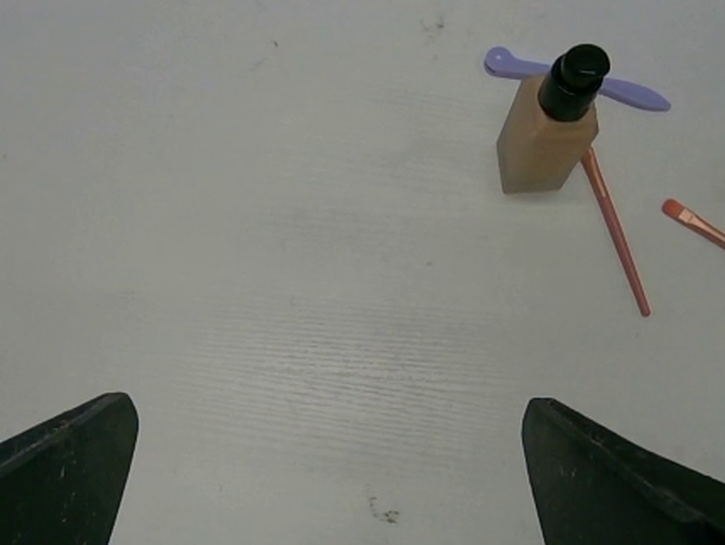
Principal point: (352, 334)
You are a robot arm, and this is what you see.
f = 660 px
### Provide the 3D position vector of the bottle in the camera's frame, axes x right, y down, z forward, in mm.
(87, -90, 290)

